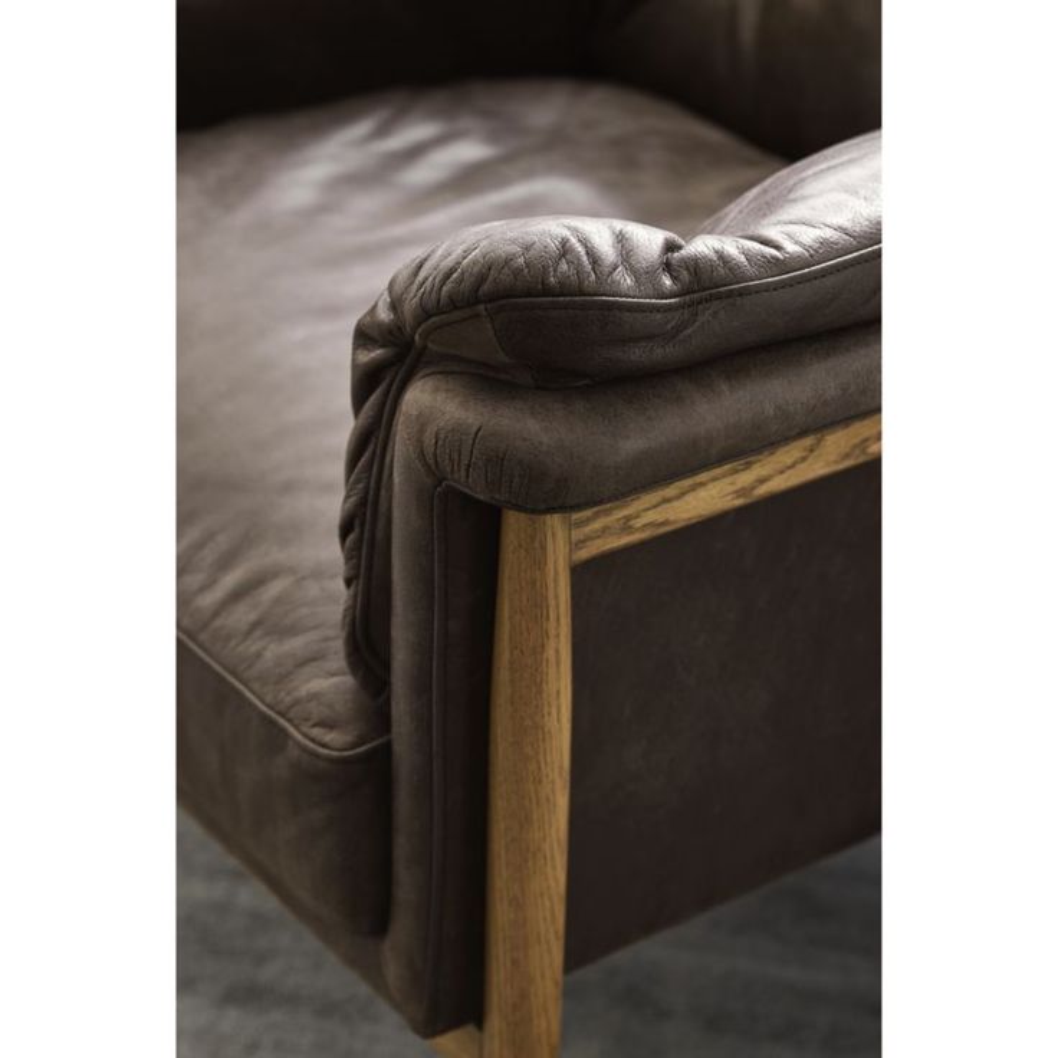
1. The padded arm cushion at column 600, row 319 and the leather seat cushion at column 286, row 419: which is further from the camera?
The leather seat cushion.
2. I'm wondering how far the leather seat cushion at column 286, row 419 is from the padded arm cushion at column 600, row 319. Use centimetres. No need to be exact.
53 cm.
